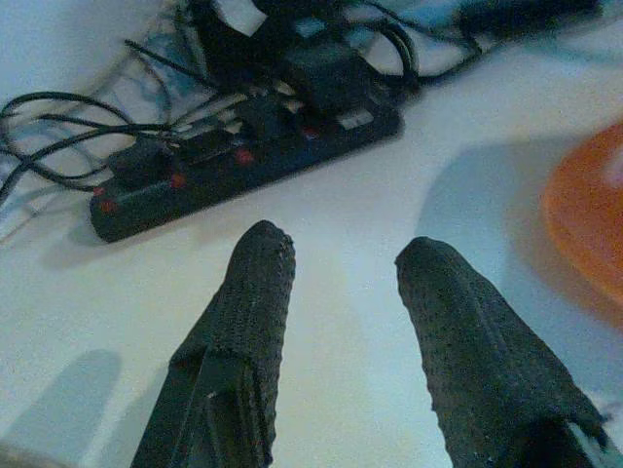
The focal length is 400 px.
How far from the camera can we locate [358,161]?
29.4cm

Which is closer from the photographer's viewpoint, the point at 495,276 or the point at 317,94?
the point at 495,276

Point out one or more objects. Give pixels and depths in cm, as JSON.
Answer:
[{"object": "black power strip", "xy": [244, 157], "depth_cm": 29.2}]

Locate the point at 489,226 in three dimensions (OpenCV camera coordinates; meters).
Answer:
(0.095, -0.005, 0.214)

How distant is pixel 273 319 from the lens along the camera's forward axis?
73 millimetres

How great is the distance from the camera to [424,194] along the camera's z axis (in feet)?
0.813

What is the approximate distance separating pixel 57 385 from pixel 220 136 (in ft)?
0.628

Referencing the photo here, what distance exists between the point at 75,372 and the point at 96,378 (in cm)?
1.6

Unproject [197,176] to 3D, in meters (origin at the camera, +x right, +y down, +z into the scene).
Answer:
(-0.087, -0.044, 0.289)

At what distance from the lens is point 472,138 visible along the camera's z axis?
0.915 ft

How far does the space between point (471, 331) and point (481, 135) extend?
0.250m

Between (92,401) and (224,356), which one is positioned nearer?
(224,356)

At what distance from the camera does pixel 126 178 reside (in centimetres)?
29.0

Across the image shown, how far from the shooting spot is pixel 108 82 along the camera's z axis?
43.0 cm

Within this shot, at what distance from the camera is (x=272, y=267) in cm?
8.2

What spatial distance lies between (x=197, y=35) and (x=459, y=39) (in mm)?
287

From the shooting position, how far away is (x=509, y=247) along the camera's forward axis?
201 mm

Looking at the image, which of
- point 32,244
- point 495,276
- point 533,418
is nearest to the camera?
point 533,418
